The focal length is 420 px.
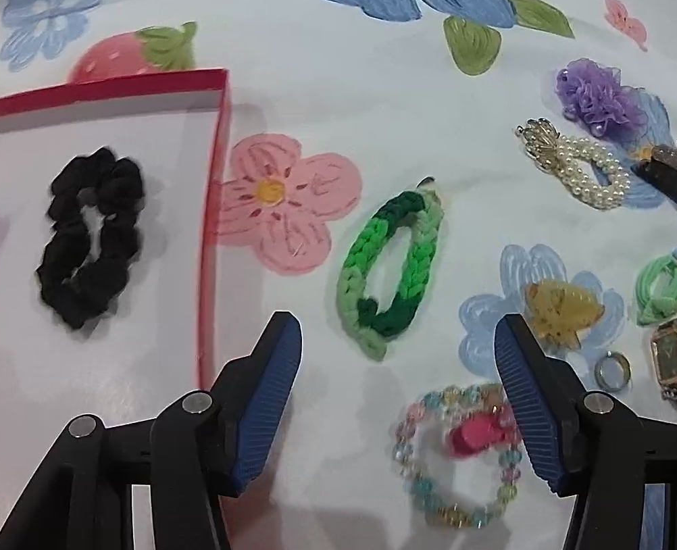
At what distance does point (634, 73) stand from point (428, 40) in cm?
25.1

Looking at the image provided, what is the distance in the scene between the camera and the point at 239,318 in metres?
0.18

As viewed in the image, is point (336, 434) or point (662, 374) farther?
point (662, 374)

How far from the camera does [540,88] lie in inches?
10.61

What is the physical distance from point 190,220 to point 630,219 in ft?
0.89

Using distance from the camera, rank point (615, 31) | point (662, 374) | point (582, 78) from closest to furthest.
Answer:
point (662, 374), point (582, 78), point (615, 31)

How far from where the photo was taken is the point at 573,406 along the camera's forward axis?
7.4 cm

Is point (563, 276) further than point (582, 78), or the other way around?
point (582, 78)

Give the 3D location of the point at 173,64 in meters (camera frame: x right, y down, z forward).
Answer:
(-0.108, -0.125, 0.222)

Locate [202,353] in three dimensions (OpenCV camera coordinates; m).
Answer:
(-0.051, 0.030, 0.148)

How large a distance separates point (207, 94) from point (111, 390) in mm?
164

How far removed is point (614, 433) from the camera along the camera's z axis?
0.208ft

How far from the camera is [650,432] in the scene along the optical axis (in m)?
0.06

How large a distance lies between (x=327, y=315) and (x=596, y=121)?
24.8 cm

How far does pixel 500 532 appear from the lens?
153 mm

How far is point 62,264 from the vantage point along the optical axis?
0.16 meters

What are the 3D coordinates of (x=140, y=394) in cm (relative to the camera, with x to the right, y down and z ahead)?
(-8.7, 5.4, 16.3)

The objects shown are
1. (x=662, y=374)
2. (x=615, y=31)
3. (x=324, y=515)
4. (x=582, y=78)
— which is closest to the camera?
(x=324, y=515)

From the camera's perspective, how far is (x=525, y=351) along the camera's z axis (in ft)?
0.31

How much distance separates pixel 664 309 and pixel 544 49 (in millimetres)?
238

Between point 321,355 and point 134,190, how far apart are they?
11.9 centimetres

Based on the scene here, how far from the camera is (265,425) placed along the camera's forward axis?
9.1 centimetres

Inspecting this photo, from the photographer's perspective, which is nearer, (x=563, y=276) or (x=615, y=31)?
(x=563, y=276)
